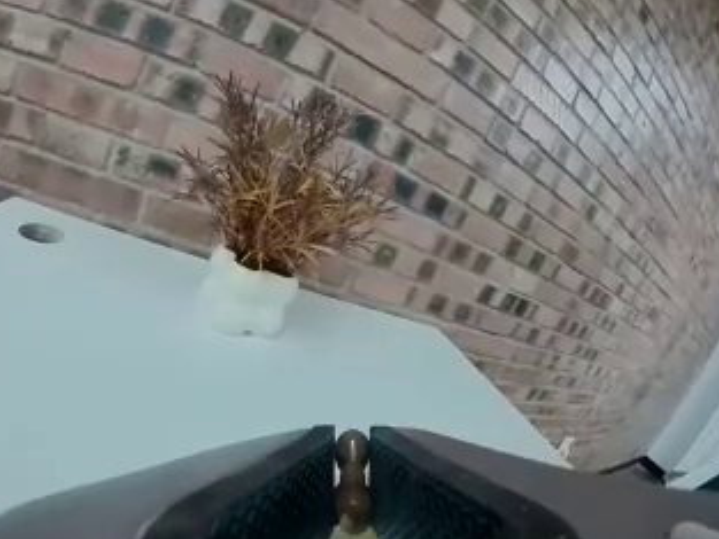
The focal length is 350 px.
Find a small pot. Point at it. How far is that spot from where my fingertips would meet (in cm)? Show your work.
Where the fingertips would meet: pixel (367, 422), depth ≈ 11.0 cm
Small pot: pixel (240, 301), depth ≈ 35.1 cm
Forward = object depth - fingertip depth = 35.1 - 11.0 = 24.1 cm
Right of the fingertips ≈ -11.6 cm
Down from the fingertips ≈ -1.4 cm
Total distance = √(forward² + right² + down²) = √(24.1² + (-11.6)² + (-1.4)²) = 26.8 cm
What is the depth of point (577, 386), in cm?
108.9
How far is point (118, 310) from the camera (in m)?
0.306
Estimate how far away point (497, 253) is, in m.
0.710
